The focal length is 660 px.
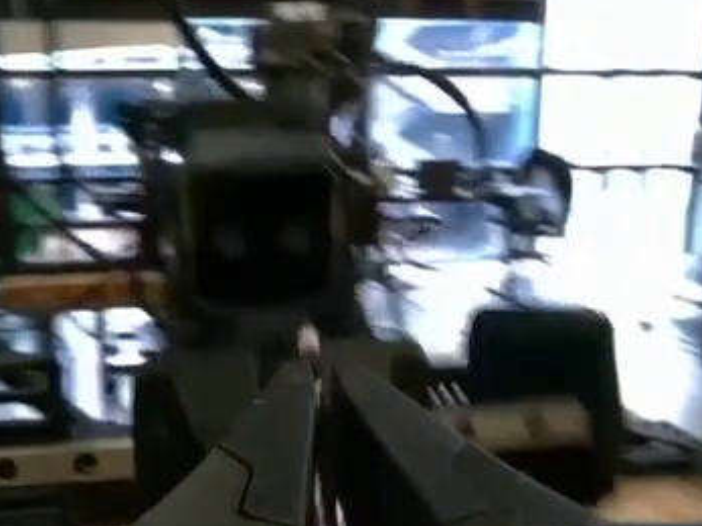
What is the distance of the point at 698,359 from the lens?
11.388 feet

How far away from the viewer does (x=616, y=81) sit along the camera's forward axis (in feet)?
14.361

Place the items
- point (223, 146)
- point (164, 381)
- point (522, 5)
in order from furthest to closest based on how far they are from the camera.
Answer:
point (522, 5), point (223, 146), point (164, 381)

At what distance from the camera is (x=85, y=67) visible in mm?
3027

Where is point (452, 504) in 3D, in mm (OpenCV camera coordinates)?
(9, 23, 63)

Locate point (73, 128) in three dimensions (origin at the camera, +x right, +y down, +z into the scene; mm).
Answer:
(-1295, -628, 2947)

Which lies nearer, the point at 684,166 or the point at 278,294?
the point at 278,294

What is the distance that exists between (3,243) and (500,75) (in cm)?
355.5

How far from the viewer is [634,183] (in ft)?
14.514

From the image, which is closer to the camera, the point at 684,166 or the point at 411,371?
the point at 411,371

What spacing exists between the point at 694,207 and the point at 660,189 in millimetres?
230

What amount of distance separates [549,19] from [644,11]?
55.3cm

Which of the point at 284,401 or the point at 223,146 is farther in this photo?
the point at 223,146

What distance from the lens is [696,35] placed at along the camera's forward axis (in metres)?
4.321

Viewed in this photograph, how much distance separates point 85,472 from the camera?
160mm

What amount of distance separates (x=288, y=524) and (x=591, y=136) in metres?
4.707

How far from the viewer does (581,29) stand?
434.9cm

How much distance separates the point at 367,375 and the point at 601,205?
15.356ft

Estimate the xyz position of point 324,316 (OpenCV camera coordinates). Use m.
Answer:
(-0.008, 0.016, 0.192)

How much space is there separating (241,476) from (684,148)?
4.862 meters

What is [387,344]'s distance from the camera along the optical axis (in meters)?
0.163

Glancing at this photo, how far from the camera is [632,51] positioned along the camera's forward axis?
14.279 ft

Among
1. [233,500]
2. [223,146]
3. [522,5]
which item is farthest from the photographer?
[522,5]
